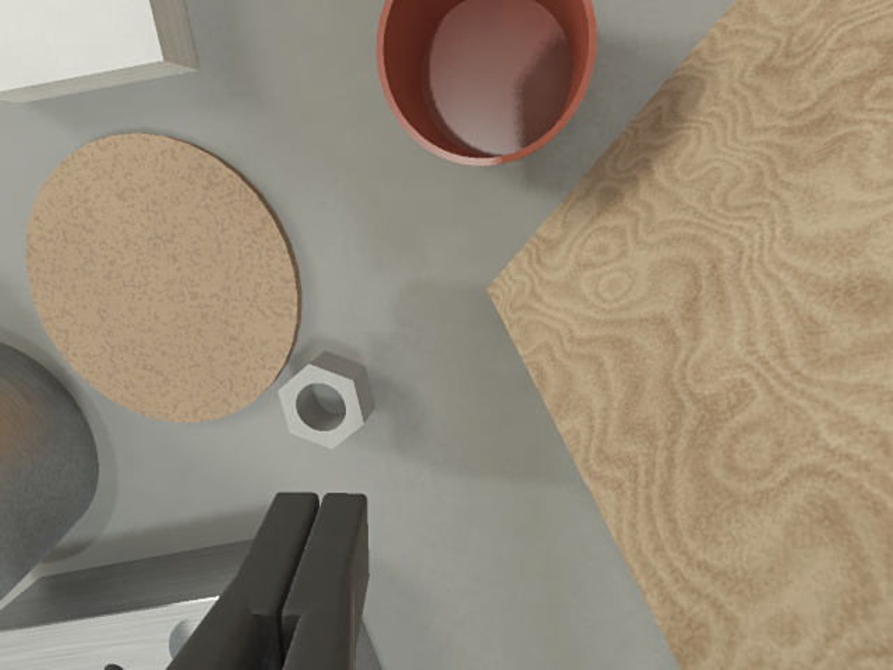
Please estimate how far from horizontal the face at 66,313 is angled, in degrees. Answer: 0 degrees
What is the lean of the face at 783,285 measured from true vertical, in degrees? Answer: 23 degrees
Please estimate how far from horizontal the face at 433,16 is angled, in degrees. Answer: 87 degrees
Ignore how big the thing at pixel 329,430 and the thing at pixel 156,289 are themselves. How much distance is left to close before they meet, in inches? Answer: 0.2 inches
